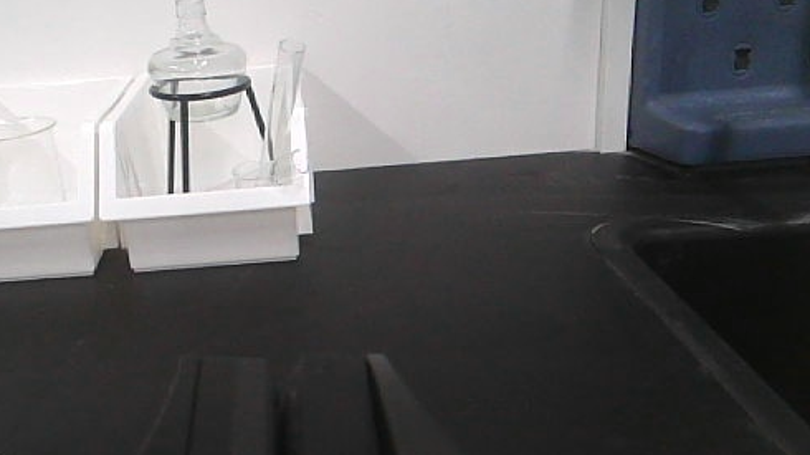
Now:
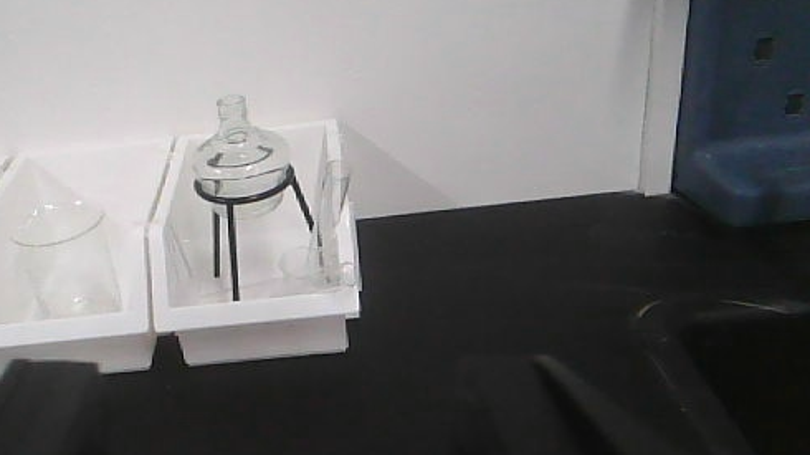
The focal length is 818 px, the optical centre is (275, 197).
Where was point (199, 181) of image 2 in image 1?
[154, 84]
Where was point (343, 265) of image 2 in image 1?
[293, 154]
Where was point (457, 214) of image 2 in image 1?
[415, 167]
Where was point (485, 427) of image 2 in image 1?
on the gripper
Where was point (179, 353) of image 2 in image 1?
[126, 263]
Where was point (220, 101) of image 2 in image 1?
[178, 1]
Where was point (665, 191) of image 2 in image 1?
[621, 149]
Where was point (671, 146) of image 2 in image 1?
[626, 101]
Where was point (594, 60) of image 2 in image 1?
[549, 11]
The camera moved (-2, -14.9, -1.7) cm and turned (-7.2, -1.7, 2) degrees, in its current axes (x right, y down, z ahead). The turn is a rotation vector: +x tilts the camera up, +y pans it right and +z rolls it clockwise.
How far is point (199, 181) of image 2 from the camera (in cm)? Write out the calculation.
Same point in image 1: (154, 84)
Lens distortion: small
Without the rotation = (154, 84) rotated by (7.2, 1.7, -2) degrees = (170, -18)
Disparity in y = -18 - 181 = -199 px
Pixels from centre = -18 - 197 = -215 px
Depth = (focal length * move down - pixels from centre * move ahead) / disparity = (818 * (-14.9) - (-215) * (-1.7)) / (-199) = (-12188.2 - 365.5) / (-199) = -12553.7 / (-199) = 63.1 cm
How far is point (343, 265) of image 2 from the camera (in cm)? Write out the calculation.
Same point in image 1: (293, 154)
Lens distortion: small
Without the rotation = (293, 154) rotated by (7.2, 1.7, -2) degrees = (314, 49)
Disparity in y = 49 - 265 = -216 px
Pixels from centre = 49 - 197 = -148 px
Depth = (focal length * move down - pixels from centre * move ahead) / disparity = (818 * (-14.9) - (-148) * (-1.7)) / (-216) = (-12188.2 - 251.6) / (-216) = -12439.8 / (-216) = 57.6 cm
